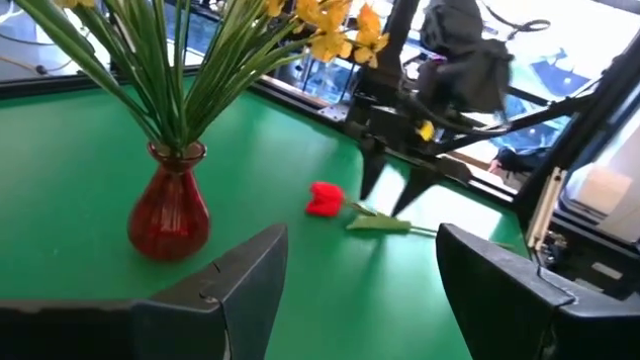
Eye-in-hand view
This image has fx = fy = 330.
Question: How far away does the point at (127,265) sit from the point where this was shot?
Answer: About 278 millimeters.

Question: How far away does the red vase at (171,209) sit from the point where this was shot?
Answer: About 272 millimeters.

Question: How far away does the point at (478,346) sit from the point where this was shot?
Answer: About 71 millimeters.

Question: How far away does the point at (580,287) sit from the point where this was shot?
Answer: About 63 millimeters.

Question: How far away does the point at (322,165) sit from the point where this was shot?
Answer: About 572 millimeters.

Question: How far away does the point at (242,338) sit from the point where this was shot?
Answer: About 68 millimeters.

